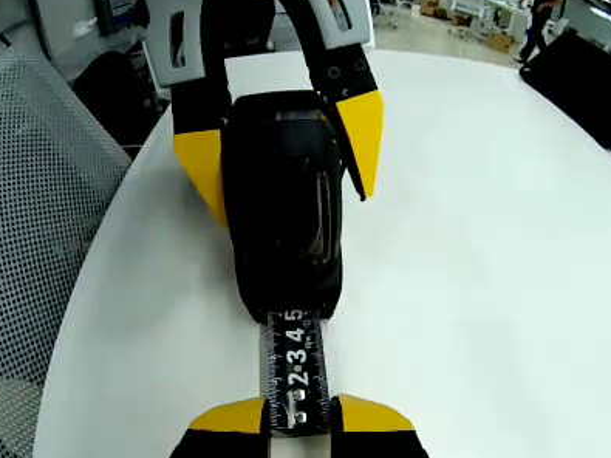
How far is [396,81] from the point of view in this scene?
1.175ft

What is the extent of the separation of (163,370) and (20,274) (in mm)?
134

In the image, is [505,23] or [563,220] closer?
[563,220]

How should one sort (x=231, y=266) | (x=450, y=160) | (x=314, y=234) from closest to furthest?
1. (x=314, y=234)
2. (x=231, y=266)
3. (x=450, y=160)

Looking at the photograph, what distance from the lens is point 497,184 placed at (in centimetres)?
22.1

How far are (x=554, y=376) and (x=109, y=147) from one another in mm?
372

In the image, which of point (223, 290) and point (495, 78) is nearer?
point (223, 290)

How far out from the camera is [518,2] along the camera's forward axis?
2987mm

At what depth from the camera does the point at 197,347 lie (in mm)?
144

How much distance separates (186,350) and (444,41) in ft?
12.511

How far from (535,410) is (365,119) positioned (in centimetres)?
16.0

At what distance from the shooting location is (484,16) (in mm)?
2916

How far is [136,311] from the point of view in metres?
0.157

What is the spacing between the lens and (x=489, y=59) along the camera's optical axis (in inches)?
101.08

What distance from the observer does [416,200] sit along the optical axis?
20.9cm

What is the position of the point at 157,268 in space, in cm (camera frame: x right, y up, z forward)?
(-8.7, -2.3, 17.7)

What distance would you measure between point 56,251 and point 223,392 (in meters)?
0.173

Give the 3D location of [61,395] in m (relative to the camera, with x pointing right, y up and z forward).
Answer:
(-0.128, -0.086, 0.119)

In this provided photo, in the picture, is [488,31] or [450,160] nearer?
[450,160]

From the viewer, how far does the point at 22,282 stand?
159 millimetres

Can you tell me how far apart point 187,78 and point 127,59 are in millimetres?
974

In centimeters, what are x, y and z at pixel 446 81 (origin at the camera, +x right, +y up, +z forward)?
(18.4, 19.4, 36.9)

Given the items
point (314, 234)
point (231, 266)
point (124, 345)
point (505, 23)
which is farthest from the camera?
point (505, 23)
